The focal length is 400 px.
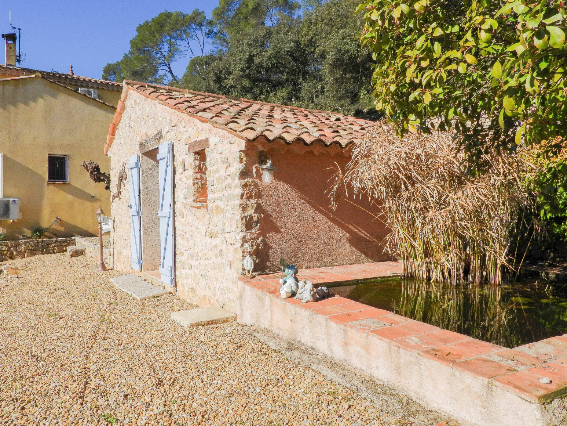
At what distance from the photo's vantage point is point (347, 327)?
3.09 metres

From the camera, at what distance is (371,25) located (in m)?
2.85

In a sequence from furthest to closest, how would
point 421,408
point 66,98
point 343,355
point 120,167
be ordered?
point 66,98 > point 120,167 > point 343,355 > point 421,408

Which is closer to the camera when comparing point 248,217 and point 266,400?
point 266,400

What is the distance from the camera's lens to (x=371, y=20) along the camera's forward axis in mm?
2766

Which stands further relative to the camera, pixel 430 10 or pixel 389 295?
pixel 389 295

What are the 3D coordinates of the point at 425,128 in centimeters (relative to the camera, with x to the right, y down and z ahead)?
(97, -58, 274)

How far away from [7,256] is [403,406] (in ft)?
40.2

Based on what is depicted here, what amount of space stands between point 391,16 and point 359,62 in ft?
42.6

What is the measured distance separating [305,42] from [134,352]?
1596cm

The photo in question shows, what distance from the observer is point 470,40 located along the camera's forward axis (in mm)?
2197

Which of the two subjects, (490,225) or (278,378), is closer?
(278,378)

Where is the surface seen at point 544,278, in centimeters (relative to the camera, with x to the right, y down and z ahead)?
(347, 88, 535)

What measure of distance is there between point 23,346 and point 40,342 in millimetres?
160

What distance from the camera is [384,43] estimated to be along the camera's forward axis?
285cm

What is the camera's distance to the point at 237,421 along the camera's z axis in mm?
2619

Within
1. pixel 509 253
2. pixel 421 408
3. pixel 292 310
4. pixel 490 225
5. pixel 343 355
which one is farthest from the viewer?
pixel 509 253

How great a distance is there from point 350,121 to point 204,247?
12.6 ft

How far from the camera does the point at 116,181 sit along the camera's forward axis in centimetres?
903

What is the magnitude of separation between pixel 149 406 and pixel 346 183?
3.82m

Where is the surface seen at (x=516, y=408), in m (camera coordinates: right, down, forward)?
(1.15, 0.96, 1.98)

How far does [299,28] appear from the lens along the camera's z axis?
1796cm

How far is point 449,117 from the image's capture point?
2.49 m
